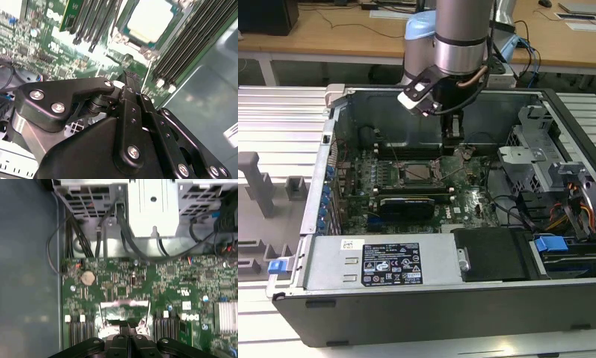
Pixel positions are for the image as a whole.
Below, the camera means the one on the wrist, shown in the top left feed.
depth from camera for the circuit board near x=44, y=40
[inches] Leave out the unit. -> 7.7
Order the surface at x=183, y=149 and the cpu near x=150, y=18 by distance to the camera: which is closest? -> surface at x=183, y=149
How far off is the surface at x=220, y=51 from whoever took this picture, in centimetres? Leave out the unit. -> 18.0
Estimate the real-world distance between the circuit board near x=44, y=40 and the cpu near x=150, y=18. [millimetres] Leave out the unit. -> 139
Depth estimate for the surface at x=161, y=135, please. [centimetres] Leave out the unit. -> 8.2
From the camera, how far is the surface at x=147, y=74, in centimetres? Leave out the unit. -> 21.8
